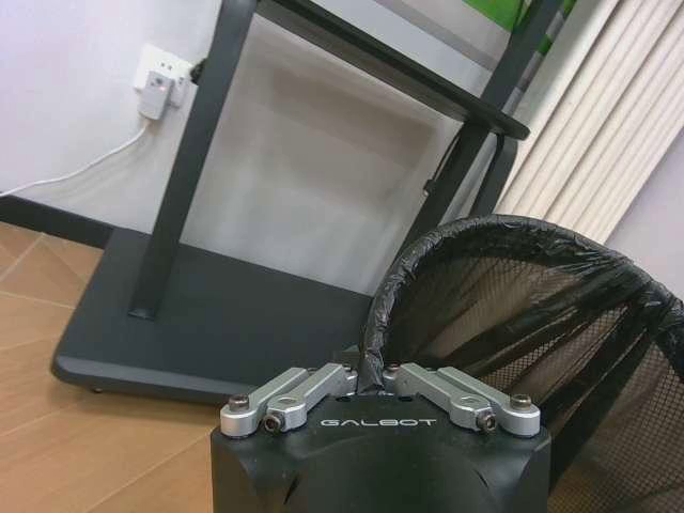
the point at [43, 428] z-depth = 0.52 m
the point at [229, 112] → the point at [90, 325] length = 0.50 m
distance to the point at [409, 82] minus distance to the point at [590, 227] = -0.32 m
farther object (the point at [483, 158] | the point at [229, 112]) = the point at [483, 158]
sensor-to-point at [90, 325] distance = 0.58 m
